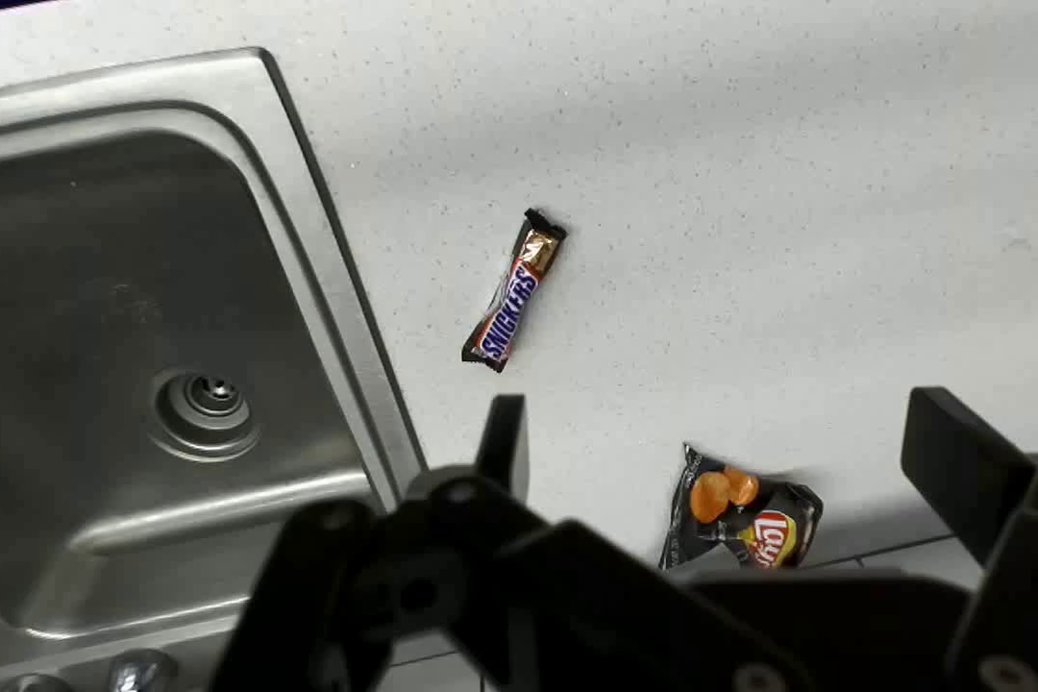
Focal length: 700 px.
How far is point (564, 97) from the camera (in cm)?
47.2
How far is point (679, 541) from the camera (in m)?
0.66
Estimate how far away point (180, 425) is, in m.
0.72
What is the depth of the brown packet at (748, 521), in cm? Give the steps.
Real span ≈ 13.5 cm
Edges: (672, 505), (813, 536)
Span in the image = √((813 - 672)² + (536 - 505)²) = 144 px
Distance from the camera = focal length × real span / span in the image = 700 × 13.5 / 144 = 65.6 cm
